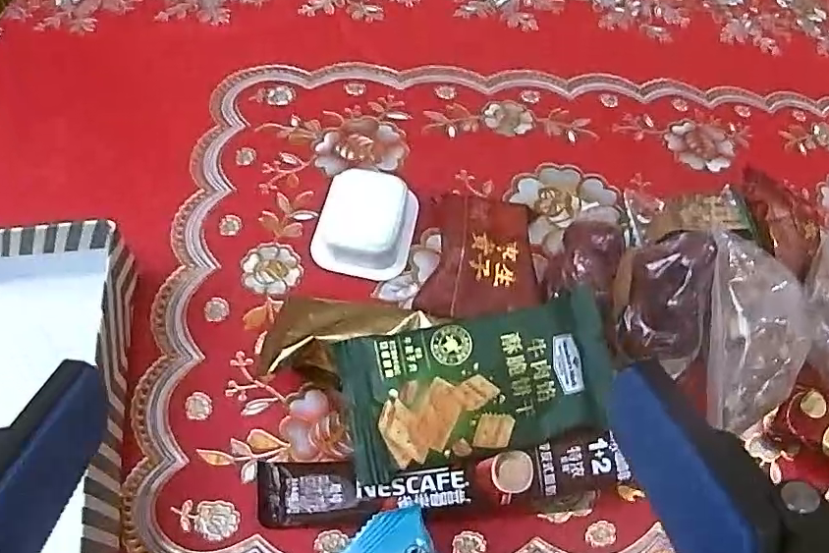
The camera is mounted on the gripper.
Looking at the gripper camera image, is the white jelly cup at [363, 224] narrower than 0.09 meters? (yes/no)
yes

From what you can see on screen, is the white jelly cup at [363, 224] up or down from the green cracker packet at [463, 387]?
up

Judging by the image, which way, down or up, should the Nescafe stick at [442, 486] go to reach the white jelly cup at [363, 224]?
up

